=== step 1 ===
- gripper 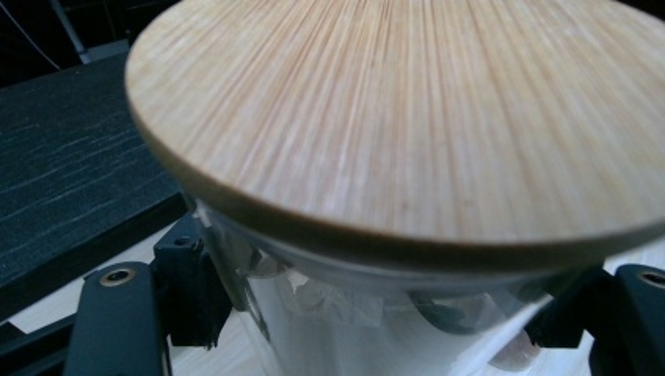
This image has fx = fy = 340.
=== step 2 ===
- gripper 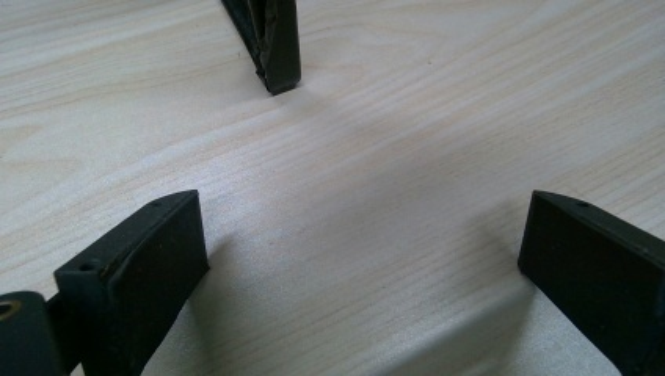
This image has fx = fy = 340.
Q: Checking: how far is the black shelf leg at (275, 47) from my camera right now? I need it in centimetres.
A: 10.7
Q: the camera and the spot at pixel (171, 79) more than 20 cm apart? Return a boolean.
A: false
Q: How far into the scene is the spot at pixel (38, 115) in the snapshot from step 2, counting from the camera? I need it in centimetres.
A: 12.4
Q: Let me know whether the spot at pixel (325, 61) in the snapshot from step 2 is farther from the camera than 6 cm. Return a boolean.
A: true
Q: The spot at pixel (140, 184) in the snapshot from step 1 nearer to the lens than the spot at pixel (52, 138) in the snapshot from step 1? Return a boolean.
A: true
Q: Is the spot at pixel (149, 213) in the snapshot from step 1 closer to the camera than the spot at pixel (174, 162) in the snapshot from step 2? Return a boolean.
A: false
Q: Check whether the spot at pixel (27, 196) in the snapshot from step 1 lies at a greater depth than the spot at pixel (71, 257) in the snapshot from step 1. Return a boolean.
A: true
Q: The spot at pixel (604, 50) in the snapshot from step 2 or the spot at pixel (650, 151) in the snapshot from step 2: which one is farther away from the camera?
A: spot at pixel (604, 50) in the snapshot from step 2
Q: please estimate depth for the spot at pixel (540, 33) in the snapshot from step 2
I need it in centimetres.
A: 14.3
